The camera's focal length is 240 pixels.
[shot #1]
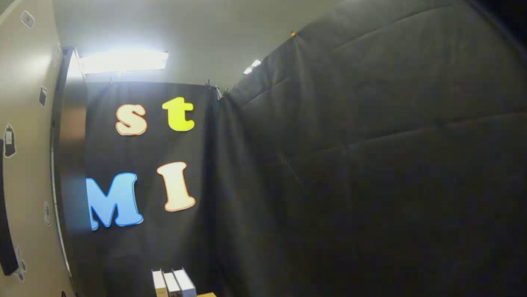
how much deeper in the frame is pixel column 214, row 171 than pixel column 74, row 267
Close to 36.7 inches.
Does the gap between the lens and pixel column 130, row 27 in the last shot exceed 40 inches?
yep
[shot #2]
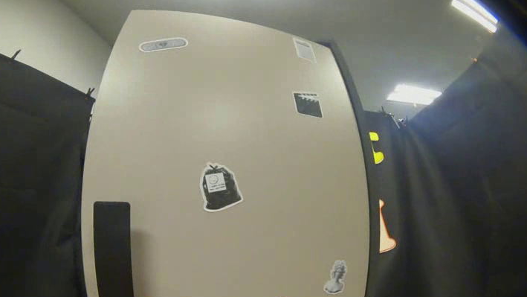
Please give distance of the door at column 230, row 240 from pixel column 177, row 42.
Looks like 11.8 inches.
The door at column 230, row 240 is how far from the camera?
Maybe 8.6 inches.
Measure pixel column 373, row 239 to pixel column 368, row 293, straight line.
Roughly 3.4 inches.
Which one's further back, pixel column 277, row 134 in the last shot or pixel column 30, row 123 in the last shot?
The farther one is pixel column 30, row 123 in the last shot.
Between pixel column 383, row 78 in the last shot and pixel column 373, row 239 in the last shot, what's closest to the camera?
Pixel column 373, row 239 in the last shot is closest.
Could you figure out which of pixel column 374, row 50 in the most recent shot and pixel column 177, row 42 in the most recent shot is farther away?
Pixel column 374, row 50 in the most recent shot is more distant.
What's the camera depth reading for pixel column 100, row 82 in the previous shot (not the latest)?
It's roughly 44.8 inches from the lens.
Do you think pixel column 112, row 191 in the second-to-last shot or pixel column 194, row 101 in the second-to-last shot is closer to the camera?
The nearer one is pixel column 112, row 191 in the second-to-last shot.
